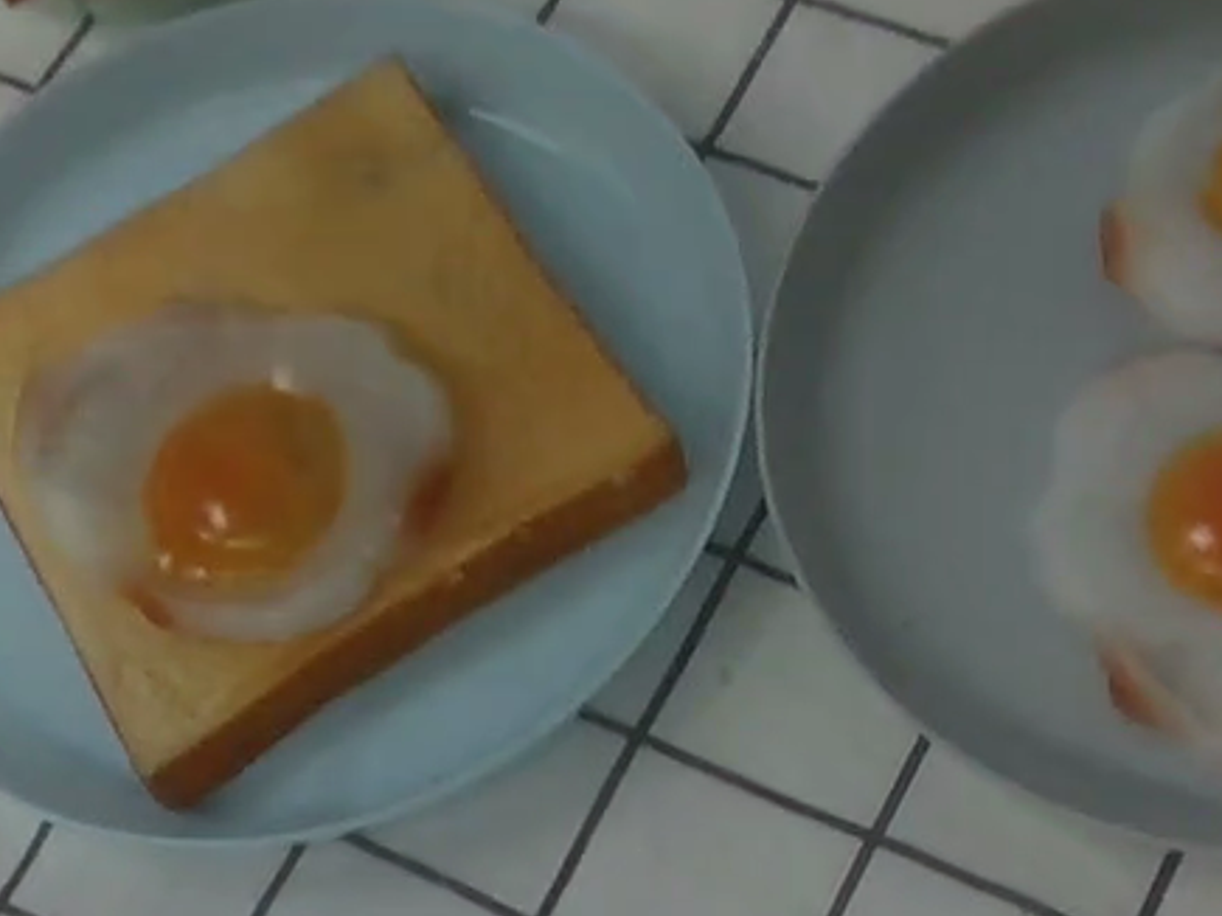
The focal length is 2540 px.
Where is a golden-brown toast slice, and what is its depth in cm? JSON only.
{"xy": [346, 226], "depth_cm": 49.8}
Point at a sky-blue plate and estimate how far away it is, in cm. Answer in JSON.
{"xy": [582, 155], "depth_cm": 51.1}
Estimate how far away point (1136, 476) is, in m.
0.454
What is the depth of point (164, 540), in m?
0.470
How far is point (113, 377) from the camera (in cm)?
48.8
